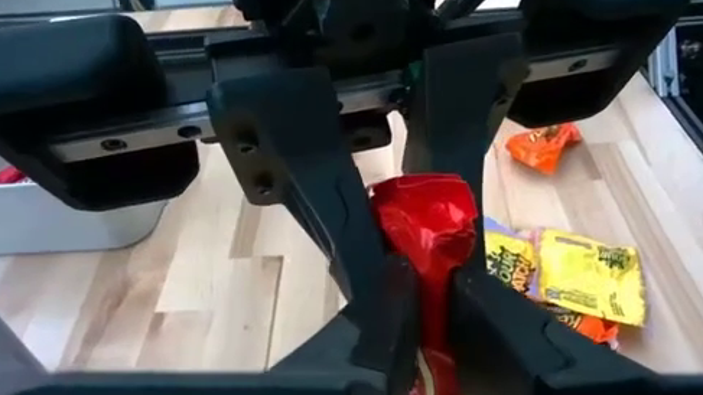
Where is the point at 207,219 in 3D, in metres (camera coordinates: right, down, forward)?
(-0.119, 0.018, 0.398)

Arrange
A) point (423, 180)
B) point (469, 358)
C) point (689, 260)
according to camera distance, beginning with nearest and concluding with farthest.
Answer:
point (469, 358), point (423, 180), point (689, 260)

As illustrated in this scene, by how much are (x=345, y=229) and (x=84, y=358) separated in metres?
0.292

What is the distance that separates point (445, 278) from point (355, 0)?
74 millimetres

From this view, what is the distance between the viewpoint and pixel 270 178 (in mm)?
136

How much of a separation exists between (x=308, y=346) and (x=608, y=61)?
0.442ft

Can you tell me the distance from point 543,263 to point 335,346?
28.8 cm

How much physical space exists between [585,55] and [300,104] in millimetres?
91

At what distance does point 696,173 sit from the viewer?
0.368 m

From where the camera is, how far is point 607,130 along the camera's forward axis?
41.9 centimetres

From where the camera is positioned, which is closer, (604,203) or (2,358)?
(2,358)

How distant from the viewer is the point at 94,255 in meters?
0.384

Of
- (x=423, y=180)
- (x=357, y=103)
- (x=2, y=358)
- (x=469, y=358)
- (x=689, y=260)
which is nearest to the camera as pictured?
(x=469, y=358)

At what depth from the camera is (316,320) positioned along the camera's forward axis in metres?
0.320

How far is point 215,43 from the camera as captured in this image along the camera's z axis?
0.403 ft

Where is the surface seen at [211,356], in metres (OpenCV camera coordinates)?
(-0.090, 0.103, 0.311)

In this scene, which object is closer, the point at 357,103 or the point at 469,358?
the point at 469,358

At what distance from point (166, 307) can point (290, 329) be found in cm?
9.4

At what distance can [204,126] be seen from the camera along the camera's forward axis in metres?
0.133

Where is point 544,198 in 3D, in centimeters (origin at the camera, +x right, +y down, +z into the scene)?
(15.9, 0.1, 37.1)

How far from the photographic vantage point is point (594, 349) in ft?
0.202

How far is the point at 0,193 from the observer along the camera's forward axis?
331 mm

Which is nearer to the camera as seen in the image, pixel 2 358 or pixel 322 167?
pixel 322 167
